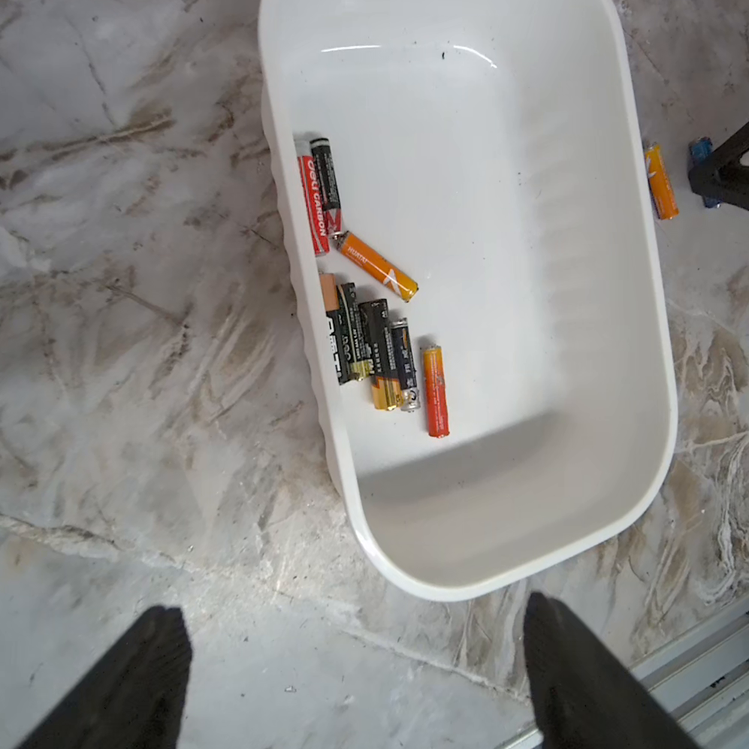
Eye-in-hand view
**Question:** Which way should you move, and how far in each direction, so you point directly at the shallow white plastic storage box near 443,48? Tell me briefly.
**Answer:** Move 4.4 cm to the right and 9.6 cm up.

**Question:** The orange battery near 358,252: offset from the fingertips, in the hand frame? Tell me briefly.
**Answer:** It's 0.0 cm to the right, 1.4 cm up and 17.2 cm forward.

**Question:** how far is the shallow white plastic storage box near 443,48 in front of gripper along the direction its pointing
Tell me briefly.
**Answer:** 23.3 cm from the fingertips.

